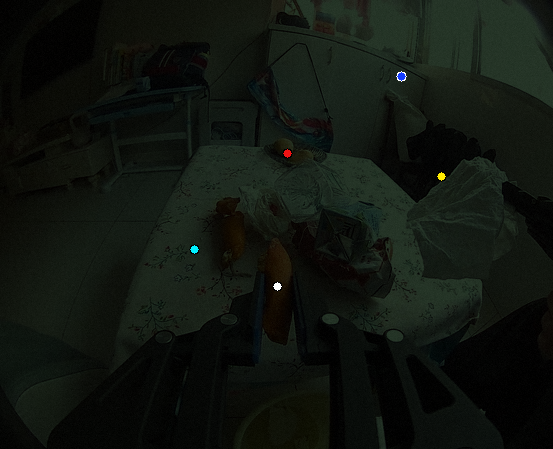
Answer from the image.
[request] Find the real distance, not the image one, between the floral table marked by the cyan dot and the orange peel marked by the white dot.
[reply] 0.158 meters
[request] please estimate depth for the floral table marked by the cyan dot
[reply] 0.234 meters
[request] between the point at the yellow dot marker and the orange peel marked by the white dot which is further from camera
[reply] the point at the yellow dot marker
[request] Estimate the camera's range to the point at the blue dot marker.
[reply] 1.031 meters
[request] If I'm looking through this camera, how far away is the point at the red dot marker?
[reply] 0.482 meters
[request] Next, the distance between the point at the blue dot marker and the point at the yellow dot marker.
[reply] 0.817 meters
